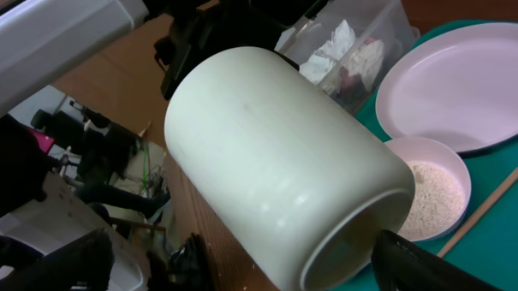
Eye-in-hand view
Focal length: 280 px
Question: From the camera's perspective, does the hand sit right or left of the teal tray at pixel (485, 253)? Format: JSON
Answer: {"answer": "left"}

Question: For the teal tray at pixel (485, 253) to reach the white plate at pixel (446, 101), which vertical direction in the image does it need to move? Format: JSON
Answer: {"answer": "up"}

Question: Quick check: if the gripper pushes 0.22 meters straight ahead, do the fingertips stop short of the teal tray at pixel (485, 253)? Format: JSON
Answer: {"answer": false}

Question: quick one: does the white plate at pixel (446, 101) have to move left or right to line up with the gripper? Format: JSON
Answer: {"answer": "left"}

